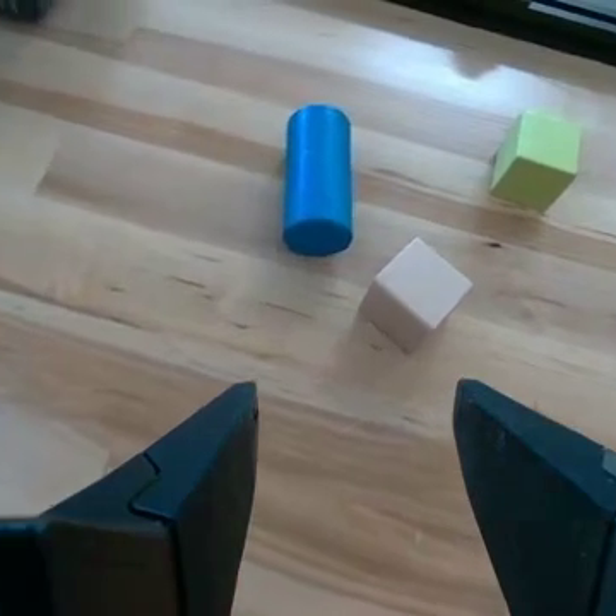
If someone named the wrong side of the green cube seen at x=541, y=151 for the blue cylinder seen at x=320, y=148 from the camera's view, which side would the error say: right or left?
right
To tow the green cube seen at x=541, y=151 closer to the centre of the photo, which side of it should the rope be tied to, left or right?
left
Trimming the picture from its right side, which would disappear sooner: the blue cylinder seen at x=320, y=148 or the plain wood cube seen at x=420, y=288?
the plain wood cube
